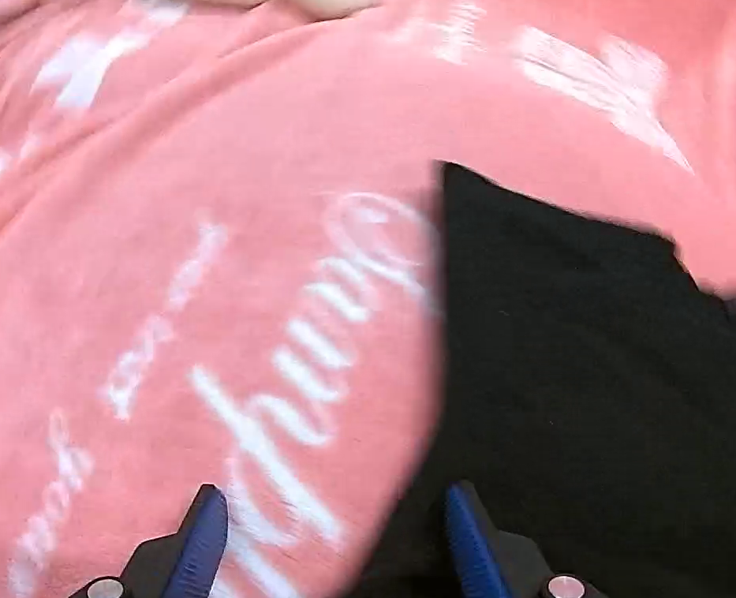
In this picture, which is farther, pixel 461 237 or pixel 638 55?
pixel 638 55

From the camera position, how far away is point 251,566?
0.111 metres

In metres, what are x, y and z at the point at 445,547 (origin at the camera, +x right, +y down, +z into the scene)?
(0.021, 0.064, 0.115)

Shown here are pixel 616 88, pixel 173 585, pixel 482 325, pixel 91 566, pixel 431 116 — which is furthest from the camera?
pixel 616 88

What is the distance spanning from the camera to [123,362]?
0.486ft

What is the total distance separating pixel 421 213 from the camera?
0.747ft

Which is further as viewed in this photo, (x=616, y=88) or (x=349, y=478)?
(x=616, y=88)

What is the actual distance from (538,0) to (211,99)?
597mm

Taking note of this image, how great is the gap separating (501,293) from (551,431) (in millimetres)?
60

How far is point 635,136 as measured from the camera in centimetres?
45.5

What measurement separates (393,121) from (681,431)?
9.59 inches

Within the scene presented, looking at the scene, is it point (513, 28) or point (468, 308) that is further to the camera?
point (513, 28)

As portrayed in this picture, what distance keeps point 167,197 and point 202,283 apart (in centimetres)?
6.5

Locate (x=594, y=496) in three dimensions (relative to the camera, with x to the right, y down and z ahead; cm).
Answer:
(6.9, 5.6, 12.6)

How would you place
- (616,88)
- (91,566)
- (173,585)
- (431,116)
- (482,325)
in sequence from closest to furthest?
(173,585)
(91,566)
(482,325)
(431,116)
(616,88)

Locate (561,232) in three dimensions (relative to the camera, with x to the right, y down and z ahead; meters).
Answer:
(0.088, -0.032, 0.209)

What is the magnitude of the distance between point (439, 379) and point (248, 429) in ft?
0.210

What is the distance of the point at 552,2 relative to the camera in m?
0.624

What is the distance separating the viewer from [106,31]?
1.274 ft

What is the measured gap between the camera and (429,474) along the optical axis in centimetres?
13.2

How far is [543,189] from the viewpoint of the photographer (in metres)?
0.280

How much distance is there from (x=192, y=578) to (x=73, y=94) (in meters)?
0.409

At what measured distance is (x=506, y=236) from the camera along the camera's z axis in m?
0.204
